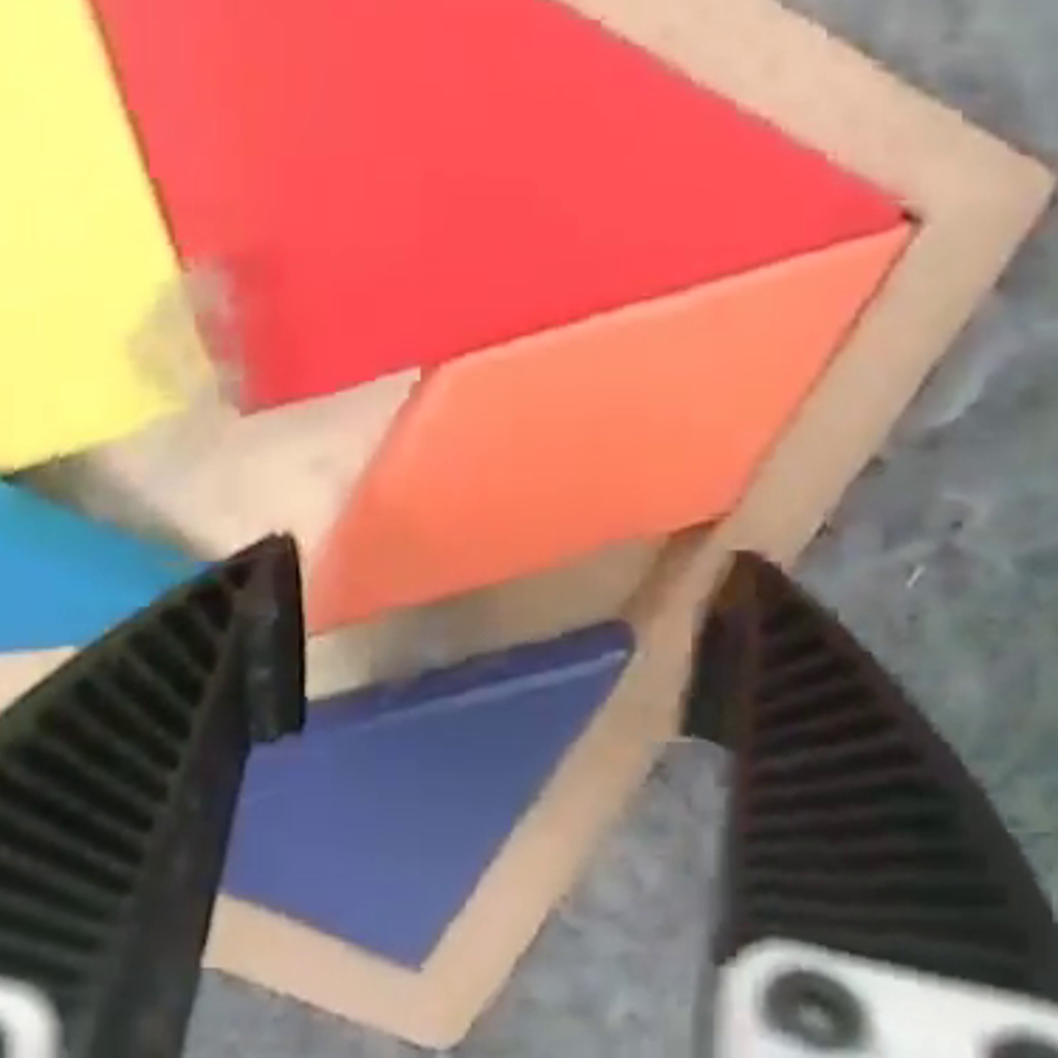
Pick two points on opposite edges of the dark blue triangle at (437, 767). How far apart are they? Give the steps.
Actual size ≈ 2.7 cm
Endpoints: (333, 697), (518, 822)
Apparent size = √((518 - 333)² + (822 - 697)²) = 223 px
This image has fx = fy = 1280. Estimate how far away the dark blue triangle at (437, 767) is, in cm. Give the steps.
Distance = focal length × actual size / apparent size = 1280 × 2.7 / 223 = 15.5 cm
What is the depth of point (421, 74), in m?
0.128
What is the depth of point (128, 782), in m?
0.096
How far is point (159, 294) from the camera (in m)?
0.133
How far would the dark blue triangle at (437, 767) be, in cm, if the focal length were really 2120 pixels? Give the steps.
Distance = focal length × actual size / apparent size = 2120 × 2.7 / 223 = 25.7 cm
